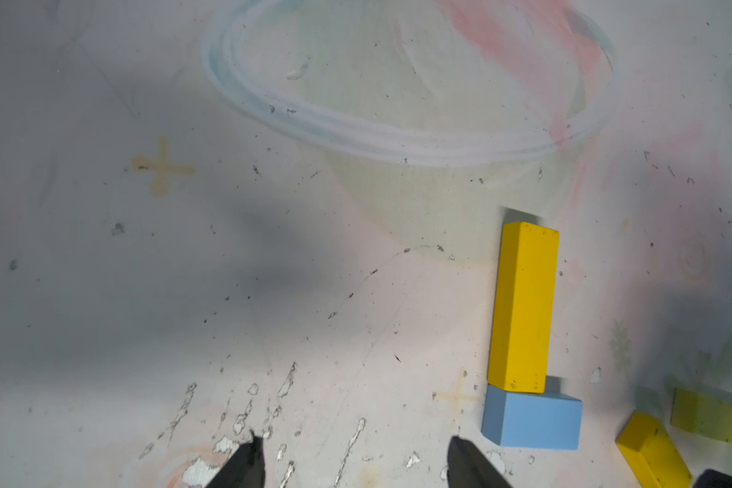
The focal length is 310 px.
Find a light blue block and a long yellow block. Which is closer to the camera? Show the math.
Light blue block: pixel (530, 420), depth ≈ 17.6 cm
Long yellow block: pixel (703, 415), depth ≈ 23.9 cm
Compare the depths: 17.6 < 23.9
Answer: light blue block
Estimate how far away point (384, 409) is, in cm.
16.5
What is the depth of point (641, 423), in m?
0.216
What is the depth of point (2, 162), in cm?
11.8
